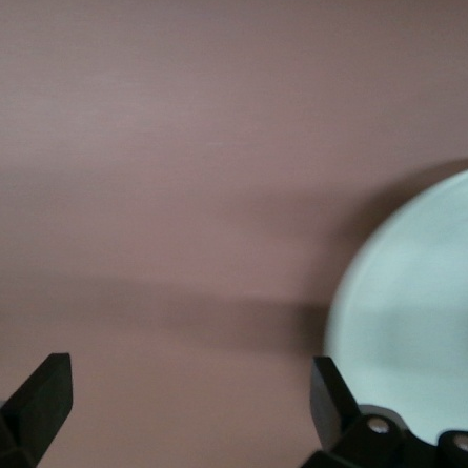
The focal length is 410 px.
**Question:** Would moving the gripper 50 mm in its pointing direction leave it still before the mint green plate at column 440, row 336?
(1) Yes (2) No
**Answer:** (1) Yes

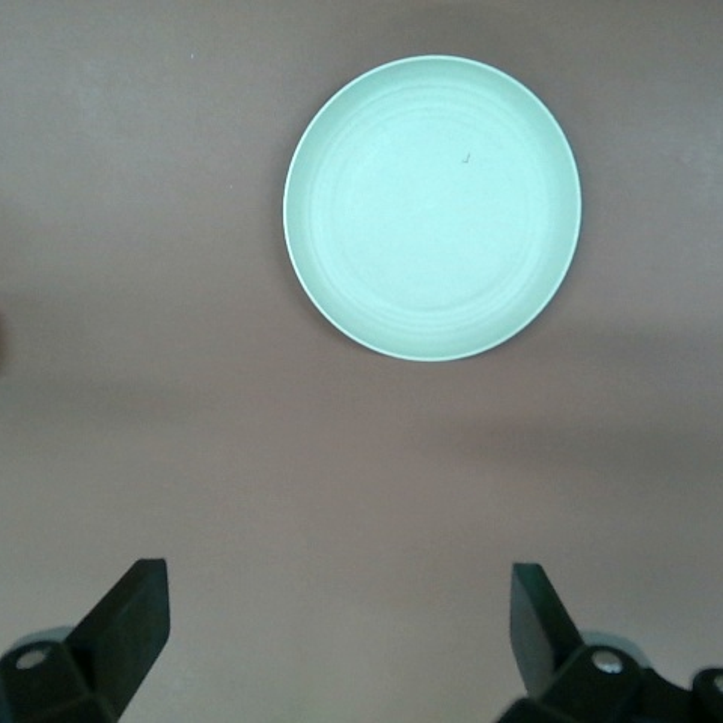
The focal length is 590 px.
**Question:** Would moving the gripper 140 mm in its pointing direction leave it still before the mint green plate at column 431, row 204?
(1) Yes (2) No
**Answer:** (1) Yes

